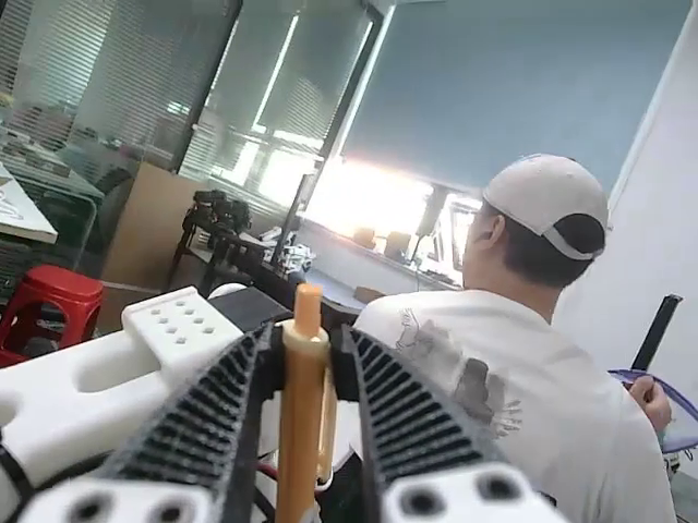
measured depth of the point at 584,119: 87.5 inches
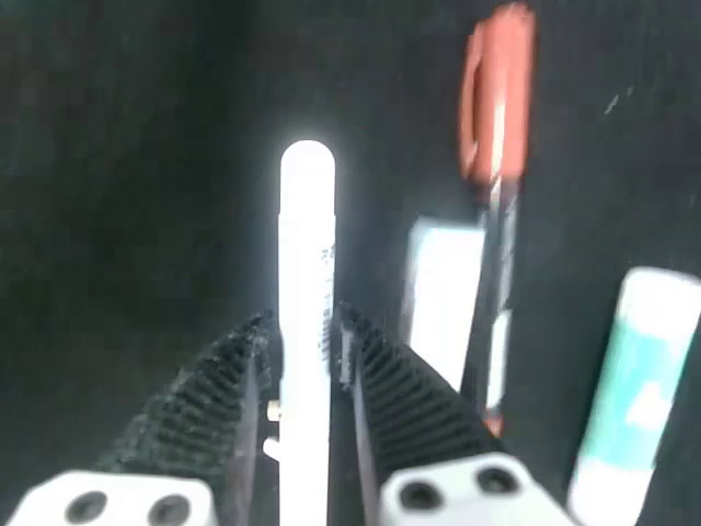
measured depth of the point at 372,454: 3.4 inches
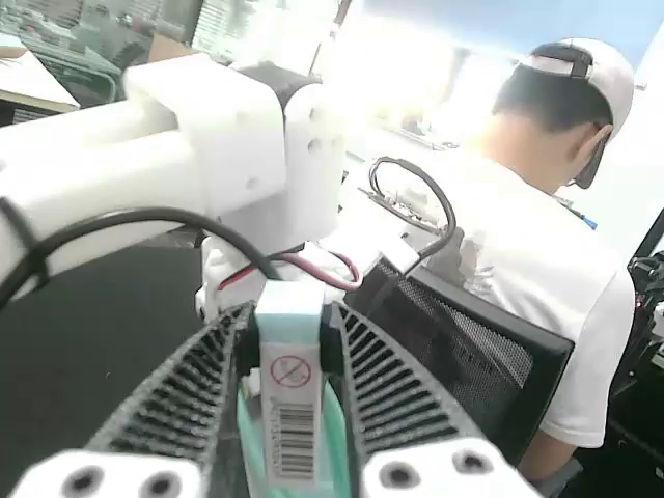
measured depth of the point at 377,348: 4.3 inches
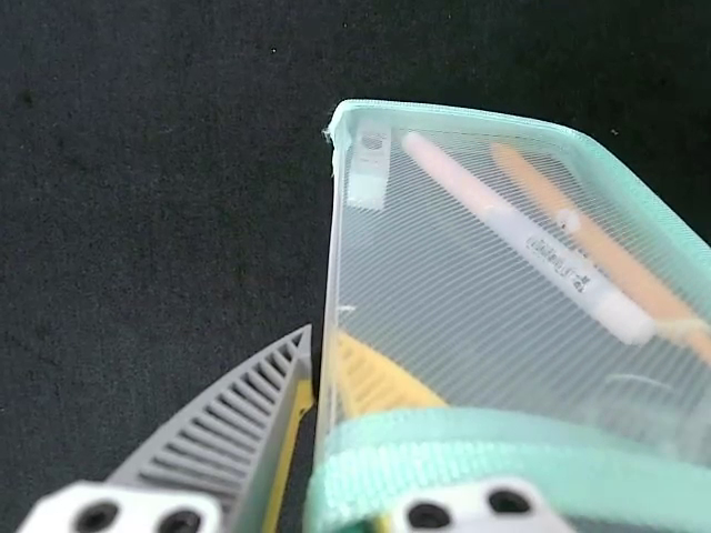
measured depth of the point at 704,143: 9.3 inches
